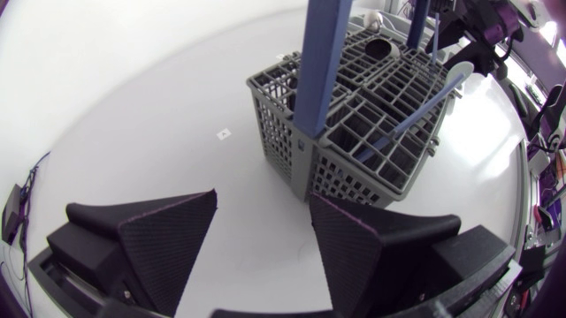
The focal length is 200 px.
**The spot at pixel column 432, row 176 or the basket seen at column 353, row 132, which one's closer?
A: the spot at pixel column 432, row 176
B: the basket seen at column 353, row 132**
B: the basket seen at column 353, row 132

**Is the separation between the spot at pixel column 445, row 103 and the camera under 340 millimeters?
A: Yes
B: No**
A: Yes

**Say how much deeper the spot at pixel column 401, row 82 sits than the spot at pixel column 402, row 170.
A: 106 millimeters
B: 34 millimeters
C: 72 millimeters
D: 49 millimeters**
D: 49 millimeters

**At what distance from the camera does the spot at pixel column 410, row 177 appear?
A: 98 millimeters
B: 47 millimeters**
A: 98 millimeters

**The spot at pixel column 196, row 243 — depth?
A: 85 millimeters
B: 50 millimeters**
A: 85 millimeters

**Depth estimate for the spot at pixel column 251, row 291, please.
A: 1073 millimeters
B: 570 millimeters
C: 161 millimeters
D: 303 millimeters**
C: 161 millimeters

